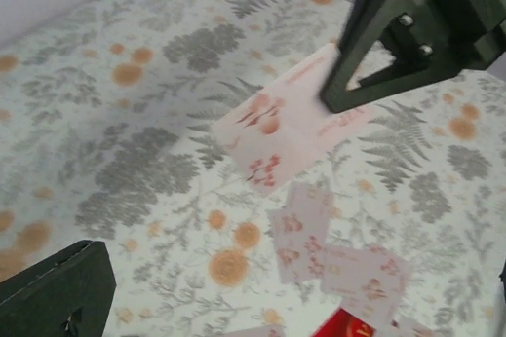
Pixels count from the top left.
### Find the distance between the pale pinkish-white credit card @ (277,132) and the camera.
about 23.2 cm

### How far must the arm move sideways so the gripper is aligned with the pale pinkish-white credit card @ (277,132)?
left by 1.7 cm

